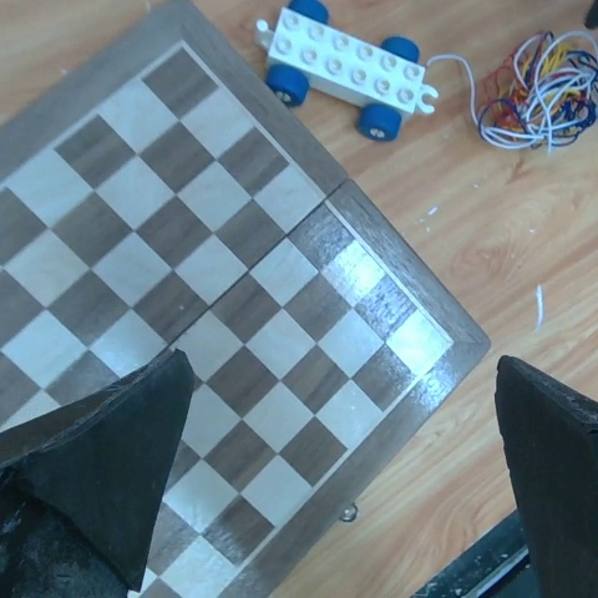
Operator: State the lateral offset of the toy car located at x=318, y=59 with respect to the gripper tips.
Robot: Left by 1.6 centimeters
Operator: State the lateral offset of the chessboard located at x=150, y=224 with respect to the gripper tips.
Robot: Left by 10.7 centimeters
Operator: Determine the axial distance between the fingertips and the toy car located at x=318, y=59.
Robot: 23.8 centimeters
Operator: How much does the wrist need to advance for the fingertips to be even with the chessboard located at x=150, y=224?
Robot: 14.1 centimeters
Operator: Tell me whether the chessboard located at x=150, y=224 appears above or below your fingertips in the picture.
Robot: Above
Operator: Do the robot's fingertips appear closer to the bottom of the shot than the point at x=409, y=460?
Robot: No
